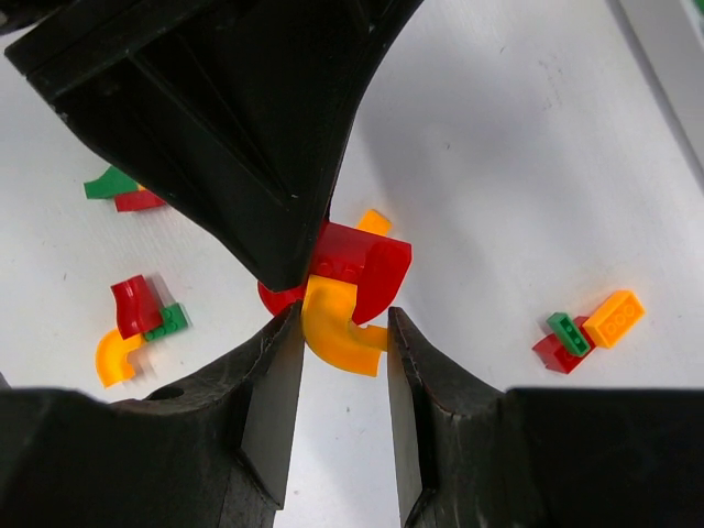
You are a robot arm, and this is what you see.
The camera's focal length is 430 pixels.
Q1. With only the camera's flash lighting them and equally reflective surfaces, which should I tell someone will look brighter, the orange curved lego at pixel 350,347 or the small orange brick at pixel 622,310?
a) the orange curved lego
b) the small orange brick
A1. a

Q2. Is it untrue that the small orange brick at pixel 622,310 is not right of the orange curved lego at pixel 350,347?
a) yes
b) no
A2. a

Q3. When passing the orange curved lego at pixel 350,347 over to the thin dark green lego at pixel 561,323, does the object travel leftward in the photo?
a) no
b) yes
A3. a

Q4. Suppose the image is cut down the middle and the two halves trade places. Would the small orange brick at pixel 622,310 then sit in the left-hand half?
a) no
b) yes
A4. b

